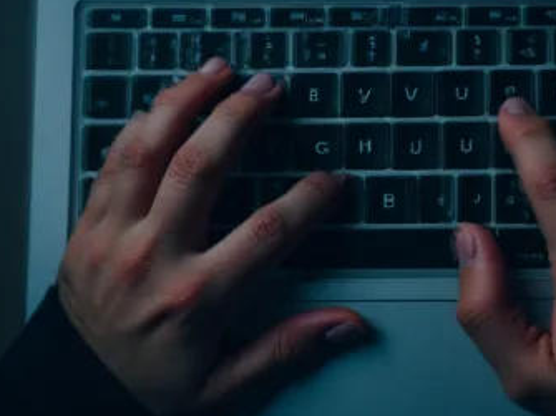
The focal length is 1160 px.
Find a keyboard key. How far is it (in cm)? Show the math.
Pixel: (375, 249)
Edge pixels: (284, 262), (448, 246)
Size in pixels = sqrt((448 - 284)**2 + (262 - 246)**2) = 165 px
True size ~ 6.5 cm
Distance = focal length * true size / size in pixels = 1160 * 6.5 / 165 = 45.7 cm
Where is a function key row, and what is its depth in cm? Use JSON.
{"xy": [410, 19], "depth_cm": 47.0}
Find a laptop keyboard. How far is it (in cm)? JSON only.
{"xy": [412, 106], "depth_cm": 46.4}
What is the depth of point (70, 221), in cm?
46.5
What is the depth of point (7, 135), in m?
0.491
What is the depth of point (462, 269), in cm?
44.9
